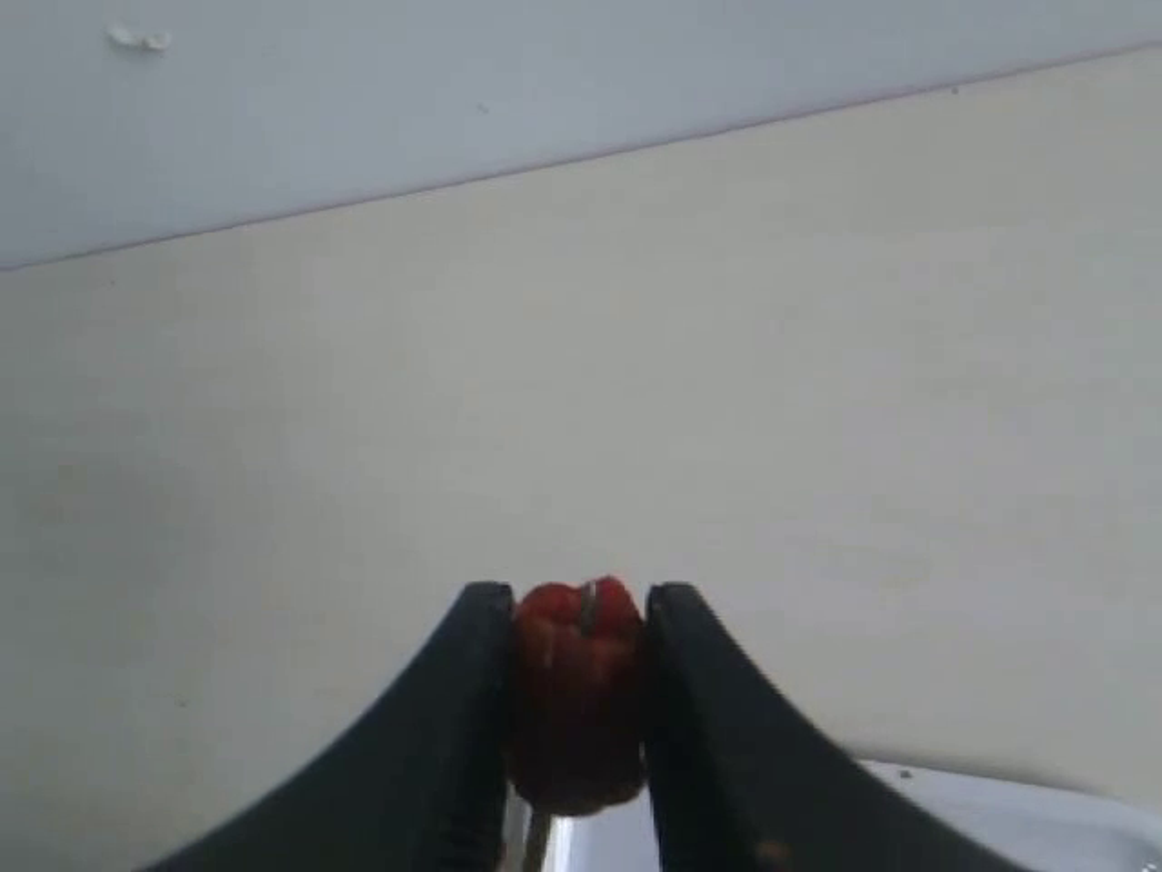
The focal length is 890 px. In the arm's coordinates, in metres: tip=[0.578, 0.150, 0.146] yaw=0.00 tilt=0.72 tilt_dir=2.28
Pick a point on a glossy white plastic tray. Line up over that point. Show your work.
Glossy white plastic tray: pixel (1055, 831)
Spot straight below the gripper: (574, 638)
Error right in the picture ≈ 0.050 m
Error up in the picture ≈ -0.057 m
Picture right, in the arm's axes = (cos(yaw), sin(yaw)) = (cos(0.00), sin(0.00)) = (1.000, 0.000)
Picture up, in the arm's axes = (-sin(yaw), cos(yaw)) = (0.000, 1.000)
Move = error right * picture right + error up * picture up = 0.050 * (1.000, 0.000) + (-0.057) * (0.000, 1.000) = (0.050, -0.057) m
New position = tip + move = (0.578, 0.150) + (0.050, -0.057) = (0.628, 0.093) m
Length of the move = sqrt(0.050^2 + (-0.057)^2) = 0.076 m
Lined up before the move (within 0.02 m)? 0.076 >= 0.02, so no
